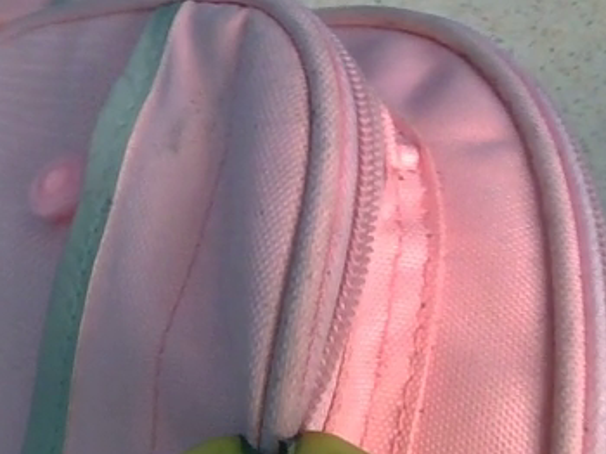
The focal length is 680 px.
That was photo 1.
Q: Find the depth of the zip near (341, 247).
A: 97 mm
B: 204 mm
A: A
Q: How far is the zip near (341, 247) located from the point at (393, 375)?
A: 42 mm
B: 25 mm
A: B
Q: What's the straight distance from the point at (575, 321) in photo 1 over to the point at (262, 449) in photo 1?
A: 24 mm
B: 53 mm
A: B
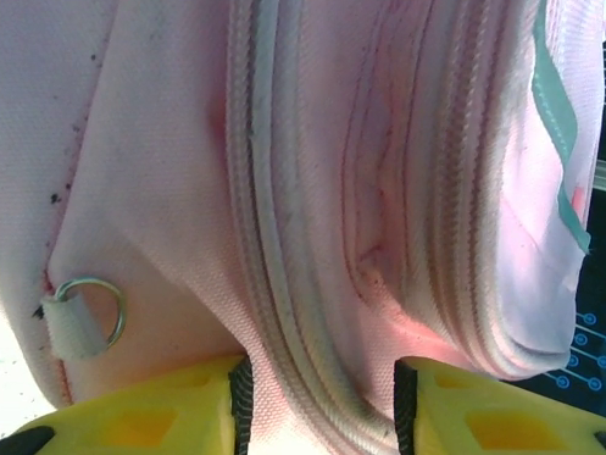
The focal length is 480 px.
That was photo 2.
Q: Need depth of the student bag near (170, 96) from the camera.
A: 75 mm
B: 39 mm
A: A
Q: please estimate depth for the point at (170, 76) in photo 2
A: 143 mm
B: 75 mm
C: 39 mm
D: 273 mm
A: B
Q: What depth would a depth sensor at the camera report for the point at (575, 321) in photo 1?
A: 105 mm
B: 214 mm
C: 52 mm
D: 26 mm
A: A
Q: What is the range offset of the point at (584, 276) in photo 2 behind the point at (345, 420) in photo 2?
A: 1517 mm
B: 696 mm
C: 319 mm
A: B
